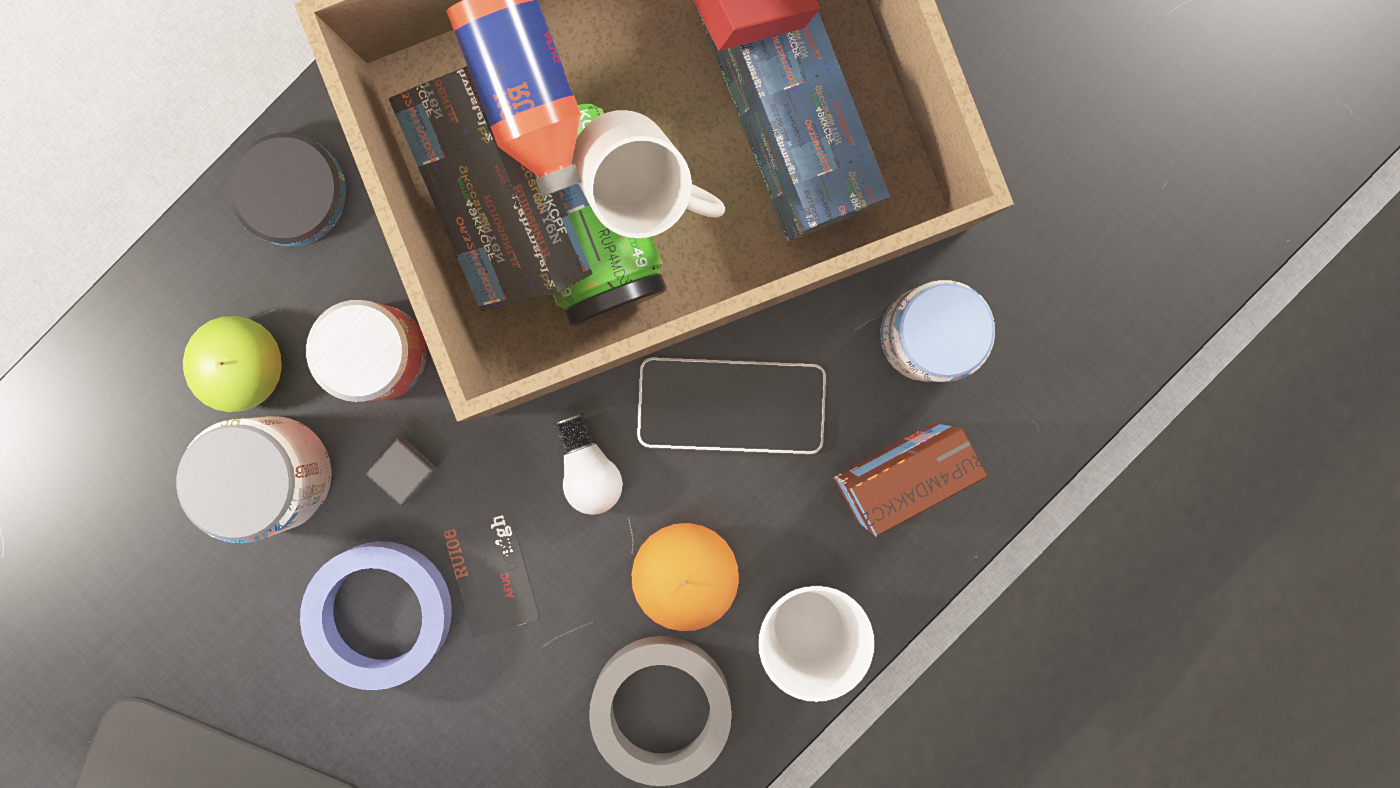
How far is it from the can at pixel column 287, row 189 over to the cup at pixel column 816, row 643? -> Around 54 cm.
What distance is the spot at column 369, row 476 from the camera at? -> 153 cm from the camera.
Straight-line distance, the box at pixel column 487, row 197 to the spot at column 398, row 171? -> My estimate is 8 cm.
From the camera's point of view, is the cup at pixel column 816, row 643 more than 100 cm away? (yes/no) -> yes
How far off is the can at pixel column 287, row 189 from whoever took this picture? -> I'd say 153 cm.
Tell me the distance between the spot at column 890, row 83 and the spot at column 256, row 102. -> Close to 107 cm.
